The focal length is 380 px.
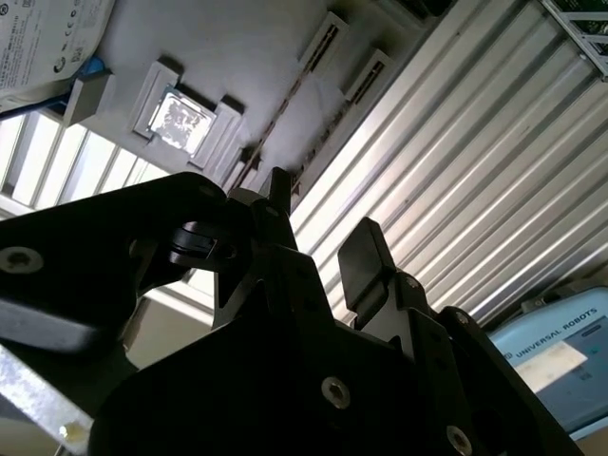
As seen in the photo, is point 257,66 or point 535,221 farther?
point 535,221

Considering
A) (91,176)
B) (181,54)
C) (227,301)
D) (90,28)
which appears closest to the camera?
(227,301)

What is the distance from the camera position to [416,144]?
288mm

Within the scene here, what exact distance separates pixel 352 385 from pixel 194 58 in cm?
24.3

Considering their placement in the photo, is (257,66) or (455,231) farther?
(455,231)

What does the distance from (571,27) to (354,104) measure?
0.143 m

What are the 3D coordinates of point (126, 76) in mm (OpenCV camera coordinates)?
(-119, -102, 252)

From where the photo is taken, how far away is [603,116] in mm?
280

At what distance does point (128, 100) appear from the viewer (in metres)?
0.260

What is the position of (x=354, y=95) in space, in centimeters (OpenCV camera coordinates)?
(3.4, -8.5, 24.2)

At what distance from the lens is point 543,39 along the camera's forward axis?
0.829 feet

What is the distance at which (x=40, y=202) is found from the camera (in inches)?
12.09

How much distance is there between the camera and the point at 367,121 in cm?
27.8

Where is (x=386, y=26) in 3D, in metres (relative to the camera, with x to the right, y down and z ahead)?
(0.054, -0.130, 0.241)

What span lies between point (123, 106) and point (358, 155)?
0.174 metres

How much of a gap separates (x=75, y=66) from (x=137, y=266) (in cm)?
20.1

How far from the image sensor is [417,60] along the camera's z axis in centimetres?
25.8

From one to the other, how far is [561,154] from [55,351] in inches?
13.70

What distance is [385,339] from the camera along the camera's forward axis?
0.102m

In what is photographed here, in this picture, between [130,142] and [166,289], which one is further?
[166,289]

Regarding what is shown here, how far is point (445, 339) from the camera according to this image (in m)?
0.093

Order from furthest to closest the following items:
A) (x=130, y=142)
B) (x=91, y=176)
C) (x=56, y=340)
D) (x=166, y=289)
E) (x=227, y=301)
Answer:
(x=166, y=289) → (x=91, y=176) → (x=130, y=142) → (x=227, y=301) → (x=56, y=340)

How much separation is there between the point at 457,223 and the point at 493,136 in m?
0.078
